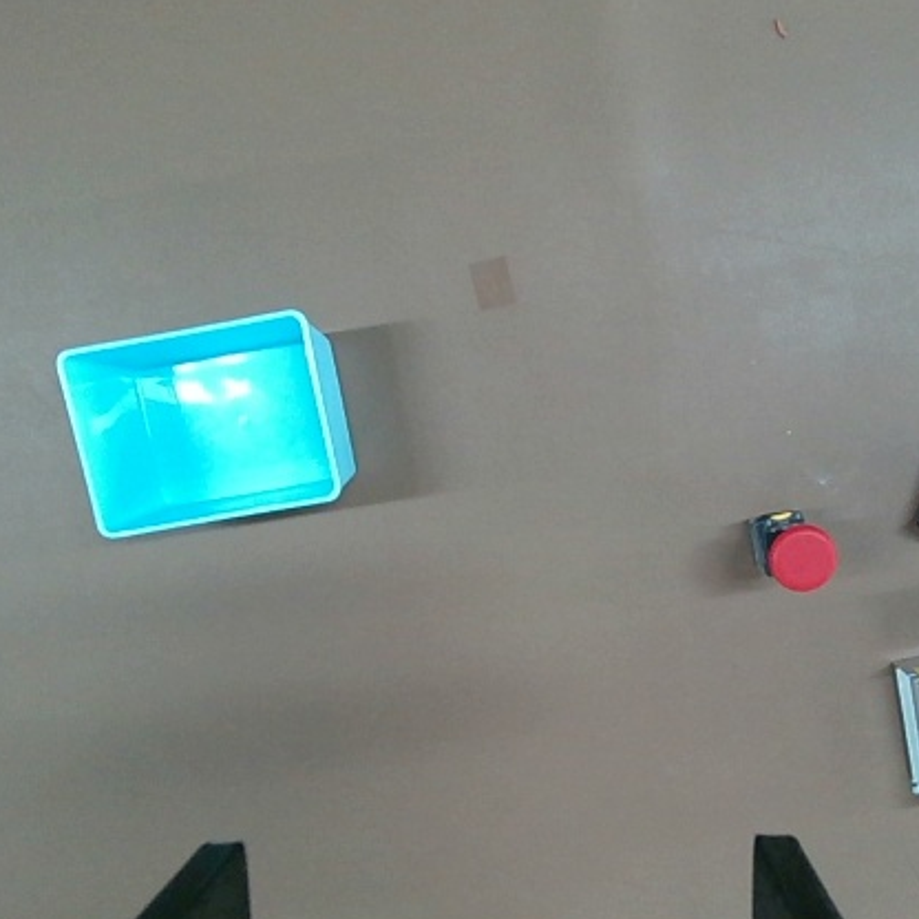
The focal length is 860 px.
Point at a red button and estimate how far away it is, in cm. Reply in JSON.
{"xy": [805, 548], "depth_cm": 48.6}
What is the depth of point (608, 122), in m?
0.521
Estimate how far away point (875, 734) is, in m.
0.581
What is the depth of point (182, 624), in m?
0.569
